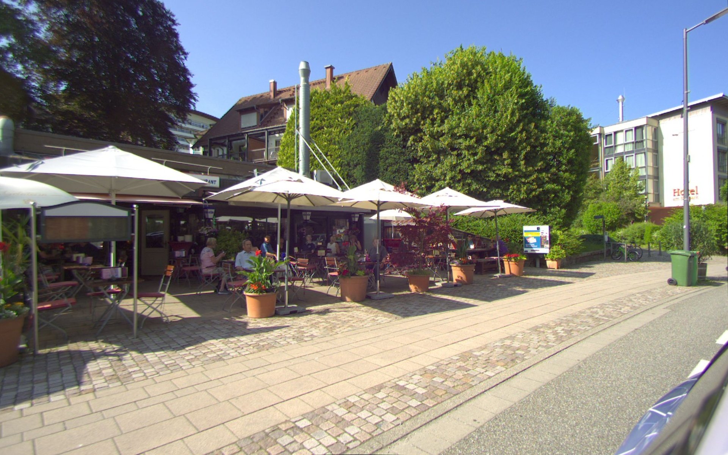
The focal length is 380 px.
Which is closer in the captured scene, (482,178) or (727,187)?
(482,178)

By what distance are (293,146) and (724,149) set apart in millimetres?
45423

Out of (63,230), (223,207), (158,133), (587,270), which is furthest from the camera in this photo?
(158,133)

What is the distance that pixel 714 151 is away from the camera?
3816 centimetres

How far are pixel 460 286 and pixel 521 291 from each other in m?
1.41

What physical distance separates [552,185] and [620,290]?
27.0 feet

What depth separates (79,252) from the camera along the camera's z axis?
10.1m

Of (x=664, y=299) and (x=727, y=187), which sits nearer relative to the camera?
(x=664, y=299)

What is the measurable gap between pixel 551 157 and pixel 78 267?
1822cm

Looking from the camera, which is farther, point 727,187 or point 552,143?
point 727,187

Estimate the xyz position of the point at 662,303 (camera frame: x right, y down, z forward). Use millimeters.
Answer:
(5932, 1512, 7354)

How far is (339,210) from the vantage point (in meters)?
13.4

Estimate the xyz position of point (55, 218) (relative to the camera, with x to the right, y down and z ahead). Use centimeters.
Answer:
(-376, -6, 466)

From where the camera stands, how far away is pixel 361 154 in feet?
64.5

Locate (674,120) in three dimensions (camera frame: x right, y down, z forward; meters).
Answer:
(34.42, -10.85, 41.12)

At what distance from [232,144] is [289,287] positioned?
90.6 feet

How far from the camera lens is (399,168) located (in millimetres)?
18936

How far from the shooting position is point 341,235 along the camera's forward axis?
14.8 metres

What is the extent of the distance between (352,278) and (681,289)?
8.00m

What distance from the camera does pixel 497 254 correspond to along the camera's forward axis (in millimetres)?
13840

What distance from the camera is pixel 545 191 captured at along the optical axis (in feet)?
55.7

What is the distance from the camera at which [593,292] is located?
8.75 meters

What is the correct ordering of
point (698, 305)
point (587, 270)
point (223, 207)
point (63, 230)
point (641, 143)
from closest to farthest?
point (63, 230) → point (698, 305) → point (223, 207) → point (587, 270) → point (641, 143)
